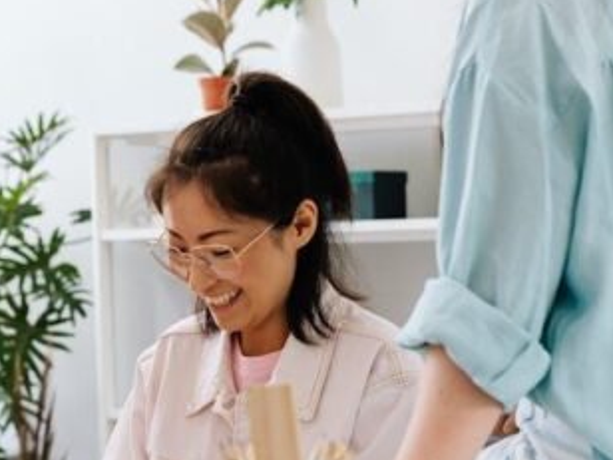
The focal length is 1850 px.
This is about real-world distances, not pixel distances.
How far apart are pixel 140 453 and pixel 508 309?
3.00ft

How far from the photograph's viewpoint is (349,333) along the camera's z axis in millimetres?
2251

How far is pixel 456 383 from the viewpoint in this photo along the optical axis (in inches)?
58.1

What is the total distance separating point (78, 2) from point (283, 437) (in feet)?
12.8

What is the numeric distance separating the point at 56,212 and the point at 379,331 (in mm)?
2936

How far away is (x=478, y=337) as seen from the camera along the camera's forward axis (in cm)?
146

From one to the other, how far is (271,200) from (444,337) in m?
0.84

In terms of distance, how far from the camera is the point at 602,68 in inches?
59.6

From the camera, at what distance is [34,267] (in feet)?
15.5

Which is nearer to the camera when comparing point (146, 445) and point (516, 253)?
point (516, 253)

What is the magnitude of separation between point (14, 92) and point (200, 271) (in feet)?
9.96

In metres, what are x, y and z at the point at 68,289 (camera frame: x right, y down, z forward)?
(-0.63, 0.16, 4.90)

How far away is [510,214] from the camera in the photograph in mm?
1490

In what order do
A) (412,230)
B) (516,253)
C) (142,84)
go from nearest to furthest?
(516,253) → (412,230) → (142,84)

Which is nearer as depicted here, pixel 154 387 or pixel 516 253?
pixel 516 253

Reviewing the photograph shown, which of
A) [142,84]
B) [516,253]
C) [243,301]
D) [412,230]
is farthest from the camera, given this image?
[142,84]

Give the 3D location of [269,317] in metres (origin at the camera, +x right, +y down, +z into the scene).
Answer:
(-0.05, 0.11, 2.30)

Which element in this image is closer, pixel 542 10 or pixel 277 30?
pixel 542 10

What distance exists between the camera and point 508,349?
4.81ft

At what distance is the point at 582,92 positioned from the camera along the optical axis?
1.50 m

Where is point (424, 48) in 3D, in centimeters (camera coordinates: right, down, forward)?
(28, -43, 443)

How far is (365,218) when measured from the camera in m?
4.10

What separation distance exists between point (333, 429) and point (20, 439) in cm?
271
